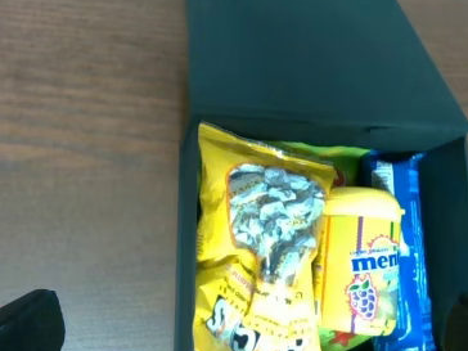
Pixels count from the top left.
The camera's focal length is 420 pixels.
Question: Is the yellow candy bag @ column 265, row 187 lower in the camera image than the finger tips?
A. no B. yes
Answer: A

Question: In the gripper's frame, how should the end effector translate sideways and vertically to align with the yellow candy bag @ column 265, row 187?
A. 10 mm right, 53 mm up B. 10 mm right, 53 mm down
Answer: B

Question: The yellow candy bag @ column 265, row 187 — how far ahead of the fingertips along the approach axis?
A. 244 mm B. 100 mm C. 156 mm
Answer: C

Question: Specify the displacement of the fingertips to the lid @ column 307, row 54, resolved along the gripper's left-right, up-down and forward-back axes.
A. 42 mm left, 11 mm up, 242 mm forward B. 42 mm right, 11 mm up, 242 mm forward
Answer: B

